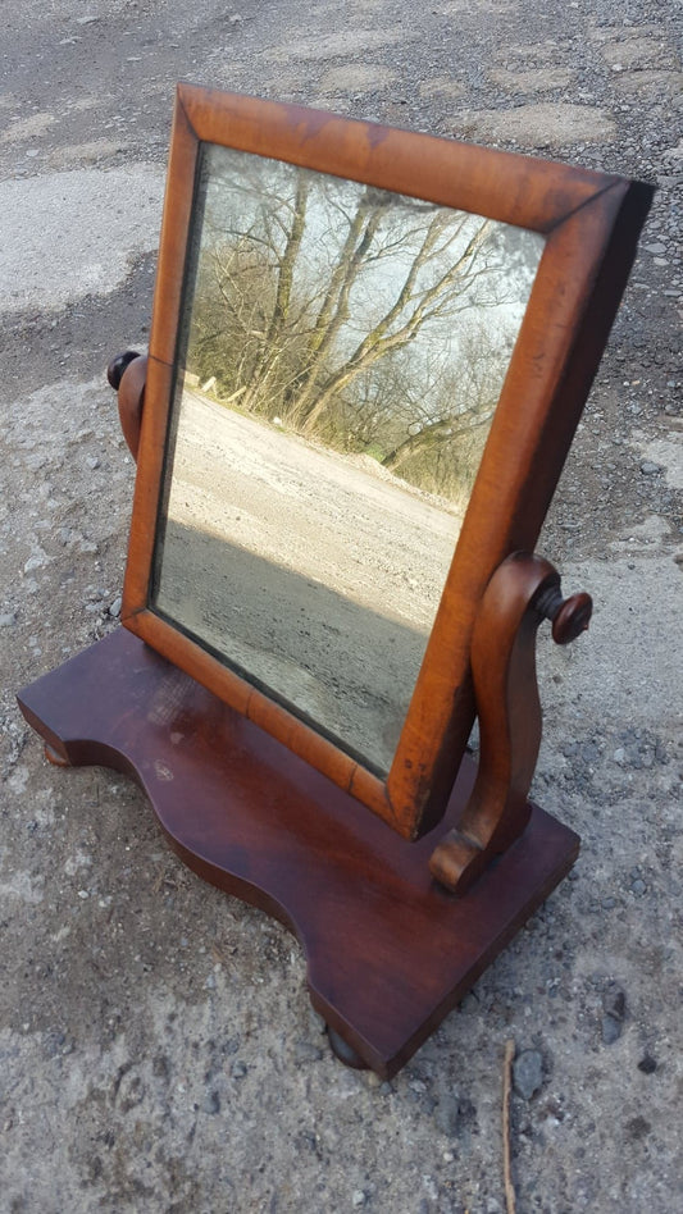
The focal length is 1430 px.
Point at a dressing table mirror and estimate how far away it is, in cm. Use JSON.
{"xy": [350, 538], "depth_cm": 98.3}
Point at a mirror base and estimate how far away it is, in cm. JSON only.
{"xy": [288, 844], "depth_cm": 108.5}
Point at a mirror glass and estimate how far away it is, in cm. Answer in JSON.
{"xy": [329, 430], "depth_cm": 97.3}
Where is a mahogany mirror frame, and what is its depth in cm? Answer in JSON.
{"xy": [511, 442], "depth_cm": 85.0}
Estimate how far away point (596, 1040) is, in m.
1.04
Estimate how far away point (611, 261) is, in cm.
80.5
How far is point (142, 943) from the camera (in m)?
1.12
